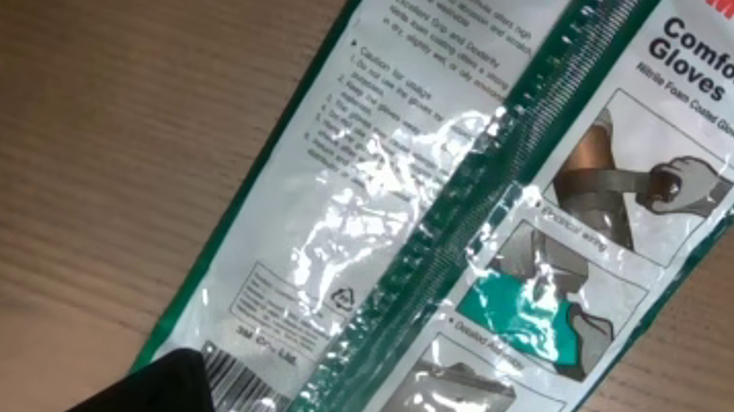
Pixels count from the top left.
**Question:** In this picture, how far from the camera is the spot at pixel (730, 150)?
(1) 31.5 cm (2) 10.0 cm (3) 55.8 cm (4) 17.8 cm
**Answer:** 4

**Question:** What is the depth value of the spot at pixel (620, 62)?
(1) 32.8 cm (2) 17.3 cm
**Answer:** 2

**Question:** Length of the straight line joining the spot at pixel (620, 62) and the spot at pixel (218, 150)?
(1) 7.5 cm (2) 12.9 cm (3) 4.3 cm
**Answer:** 2

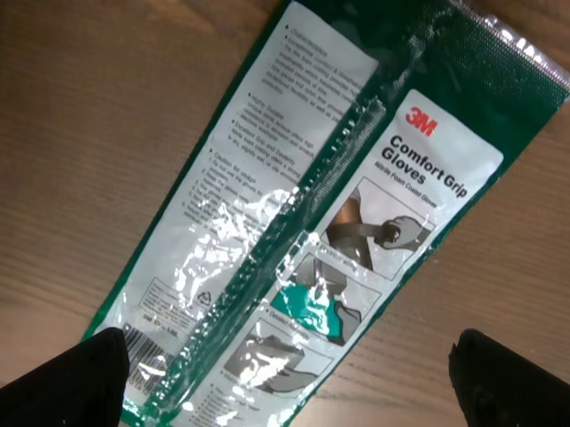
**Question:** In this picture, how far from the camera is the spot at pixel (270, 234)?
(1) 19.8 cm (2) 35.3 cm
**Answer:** 1

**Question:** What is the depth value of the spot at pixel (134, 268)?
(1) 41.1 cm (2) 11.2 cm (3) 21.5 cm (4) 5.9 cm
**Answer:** 3

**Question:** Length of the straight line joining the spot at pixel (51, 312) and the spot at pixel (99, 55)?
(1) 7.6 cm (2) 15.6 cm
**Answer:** 2

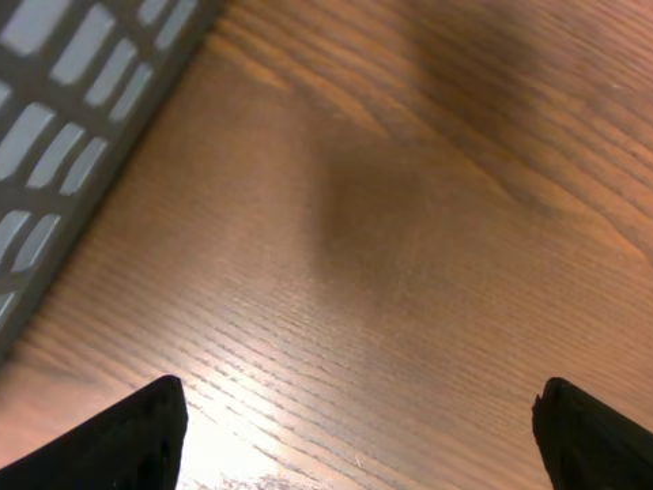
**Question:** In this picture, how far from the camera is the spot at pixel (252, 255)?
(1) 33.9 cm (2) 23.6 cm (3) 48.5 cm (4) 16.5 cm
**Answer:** 2

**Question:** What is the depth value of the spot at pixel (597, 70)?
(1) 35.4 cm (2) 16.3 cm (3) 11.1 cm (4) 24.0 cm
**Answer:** 4

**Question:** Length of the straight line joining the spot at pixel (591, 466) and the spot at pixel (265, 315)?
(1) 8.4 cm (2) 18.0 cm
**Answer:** 2

